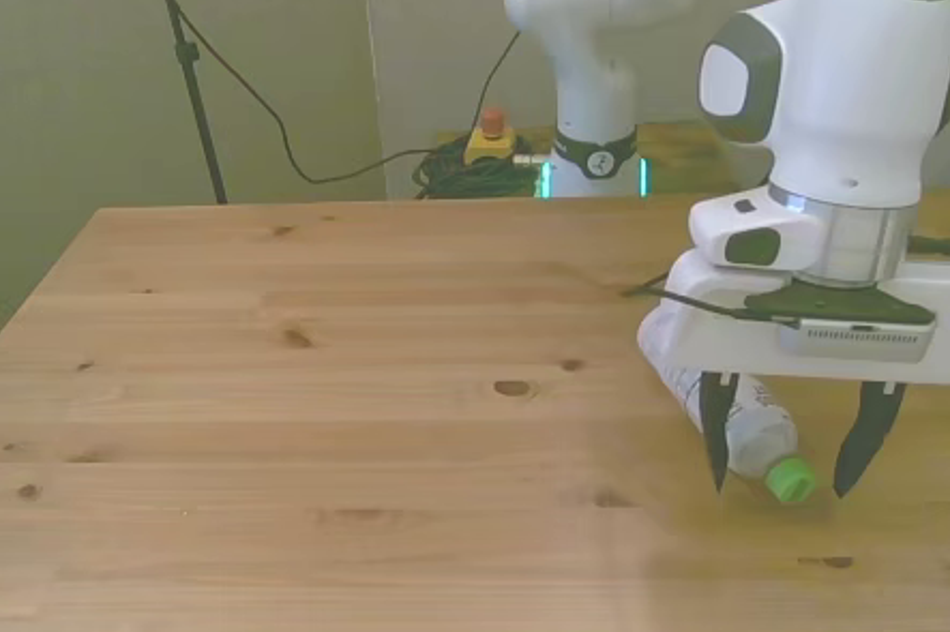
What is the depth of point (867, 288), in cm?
51.1
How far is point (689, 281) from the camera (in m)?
0.517
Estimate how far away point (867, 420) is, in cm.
55.8
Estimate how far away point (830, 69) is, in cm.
46.2
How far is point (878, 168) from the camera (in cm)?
46.9
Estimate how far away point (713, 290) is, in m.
0.524
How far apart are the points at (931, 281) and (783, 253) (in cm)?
10.1
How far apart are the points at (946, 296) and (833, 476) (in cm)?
15.7
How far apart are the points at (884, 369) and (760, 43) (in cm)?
22.2
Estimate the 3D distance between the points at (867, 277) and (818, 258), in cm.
3.1
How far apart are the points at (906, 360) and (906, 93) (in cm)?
18.0
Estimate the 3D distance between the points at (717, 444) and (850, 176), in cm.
20.4
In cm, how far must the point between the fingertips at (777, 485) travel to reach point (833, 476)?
4.1
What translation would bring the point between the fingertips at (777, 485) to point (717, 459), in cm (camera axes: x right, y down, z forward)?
-4.7, -2.2, -1.7
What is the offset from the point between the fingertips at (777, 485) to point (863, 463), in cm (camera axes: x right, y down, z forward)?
5.0, -2.1, -2.3
